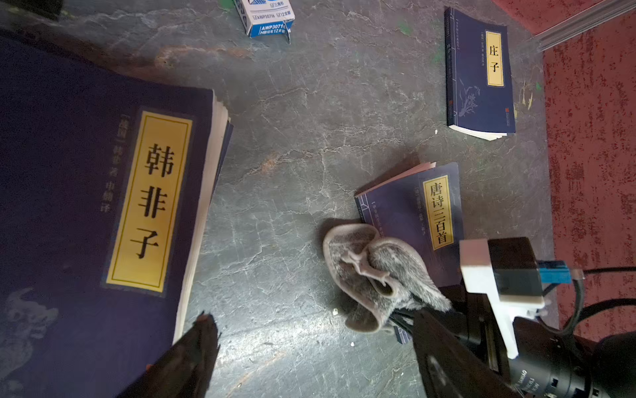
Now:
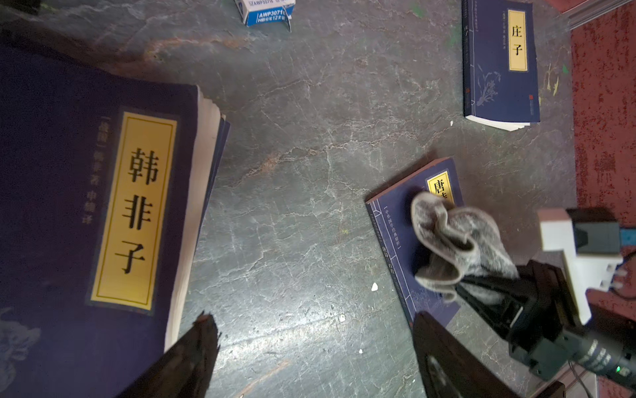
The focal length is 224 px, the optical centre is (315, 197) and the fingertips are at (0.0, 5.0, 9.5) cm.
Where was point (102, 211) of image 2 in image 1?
[119, 200]
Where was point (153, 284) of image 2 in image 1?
[166, 268]
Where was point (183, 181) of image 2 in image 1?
[196, 174]
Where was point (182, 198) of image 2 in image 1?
[195, 189]
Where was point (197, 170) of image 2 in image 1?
[209, 165]
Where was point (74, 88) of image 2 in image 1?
[94, 88]
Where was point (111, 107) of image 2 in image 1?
[130, 106]
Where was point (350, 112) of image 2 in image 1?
[343, 119]
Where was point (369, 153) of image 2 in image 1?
[361, 157]
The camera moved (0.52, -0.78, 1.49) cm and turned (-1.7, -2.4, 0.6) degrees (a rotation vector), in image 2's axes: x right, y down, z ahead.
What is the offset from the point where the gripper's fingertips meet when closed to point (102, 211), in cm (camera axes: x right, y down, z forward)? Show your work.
In image 1: (119, 200)
Lens distortion: small
With the camera's turn undone = (119, 200) rotated by (1.7, 2.4, -0.6) degrees = (135, 195)
Parallax in x = 135 - 102 = 33 px
Pixels from centre = 135 - 315 = -180 px
Depth = (focal length × move right - pixels from centre × move ahead) / parallax = (224 × 0.52 - (-180) × 1.49) / 33 = (116.48 - (-268.2)) / 33 = 384.68 / 33 = 11.7 cm
Right of the camera = (x - centre x) × depth / focal length = (102 - 315) × 11.7 / 224 = -11.1 cm
Down from the camera = (y - centre y) × depth / focal length = (211 - 197) × 11.7 / 224 = 0.7 cm
From the fingertips = (right, down, depth) - fingertips = (-11.1, 0.7, 11.7) - (0.0, 5.0, 9.5) = (-11.1, -4.3, 2.2) cm
Is that point where the fingertips would close? no
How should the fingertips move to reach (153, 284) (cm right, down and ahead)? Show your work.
In image 1: (166, 268)
Lens distortion: small
With the camera's turn undone = (166, 268) rotated by (1.7, 2.4, -0.6) degrees = (181, 260)
Parallax in x = 181 - 153 = 28 px
Pixels from centre = 181 - 315 = -134 px
Depth = (focal length × move right - pixels from centre × move ahead) / parallax = (224 × 0.52 - (-134) × 1.49) / 28 = (116.48 - (-199.66)) / 28 = 316.14 / 28 = 11.3 cm
Right of the camera ≈ -8.2 cm
Down from the camera ≈ 4.1 cm
From the fingertips = (right, down, depth) - fingertips = (-8.2, 4.1, 11.3) - (0.0, 5.0, 9.5) = (-8.2, -0.9, 1.8) cm
Is that point where the fingertips would close? no
